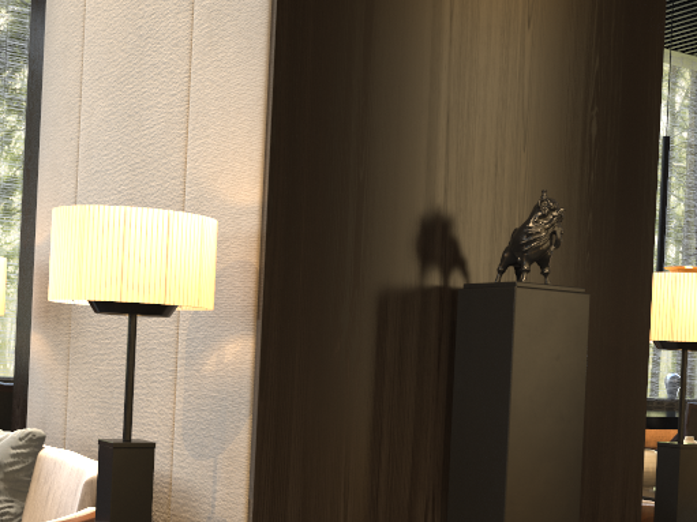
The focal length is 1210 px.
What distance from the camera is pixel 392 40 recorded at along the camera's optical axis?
10.1 ft

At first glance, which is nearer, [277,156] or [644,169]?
[277,156]

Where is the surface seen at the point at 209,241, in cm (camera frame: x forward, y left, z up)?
(280, 32, 4)

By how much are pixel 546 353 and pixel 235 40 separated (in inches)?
44.5

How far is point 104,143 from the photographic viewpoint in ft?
13.2

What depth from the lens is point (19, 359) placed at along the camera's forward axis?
466 cm

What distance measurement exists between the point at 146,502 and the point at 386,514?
2.01ft

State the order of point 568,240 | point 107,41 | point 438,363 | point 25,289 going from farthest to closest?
point 25,289, point 107,41, point 568,240, point 438,363

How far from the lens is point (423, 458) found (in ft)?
10.1

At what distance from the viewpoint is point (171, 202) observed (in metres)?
3.48

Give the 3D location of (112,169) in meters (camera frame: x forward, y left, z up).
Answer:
(3.93, 0.75, 0.29)

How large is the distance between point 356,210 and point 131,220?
60cm

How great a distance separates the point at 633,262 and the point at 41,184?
228 cm

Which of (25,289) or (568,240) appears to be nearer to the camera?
(568,240)

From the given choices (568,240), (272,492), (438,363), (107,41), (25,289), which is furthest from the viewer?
(25,289)

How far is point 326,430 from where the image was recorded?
9.65 ft

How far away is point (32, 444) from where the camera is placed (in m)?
3.79

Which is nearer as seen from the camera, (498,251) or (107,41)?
(498,251)

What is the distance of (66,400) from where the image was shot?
4.19 metres

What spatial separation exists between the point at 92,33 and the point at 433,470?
2022 millimetres

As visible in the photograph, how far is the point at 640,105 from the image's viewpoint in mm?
3510

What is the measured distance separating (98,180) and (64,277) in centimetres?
137

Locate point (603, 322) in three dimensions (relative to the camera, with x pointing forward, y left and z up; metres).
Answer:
(3.41, -0.73, -0.17)
